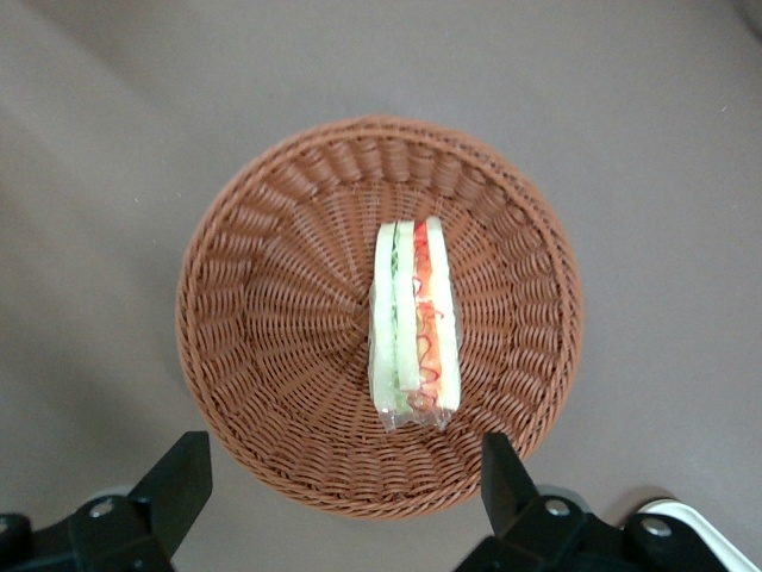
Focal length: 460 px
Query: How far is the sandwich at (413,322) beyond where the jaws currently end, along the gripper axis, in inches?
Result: 5.1in.
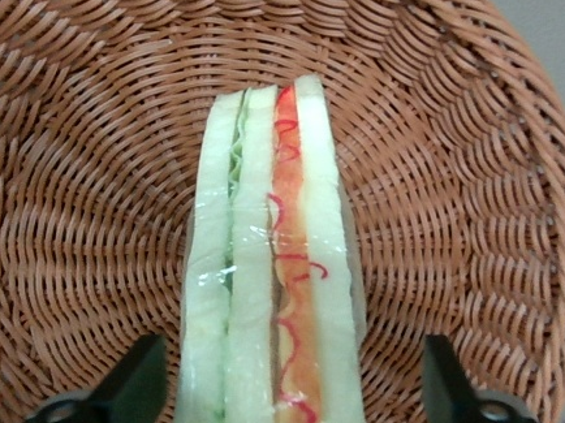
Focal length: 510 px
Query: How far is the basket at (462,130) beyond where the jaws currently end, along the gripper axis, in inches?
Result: 2.7in.
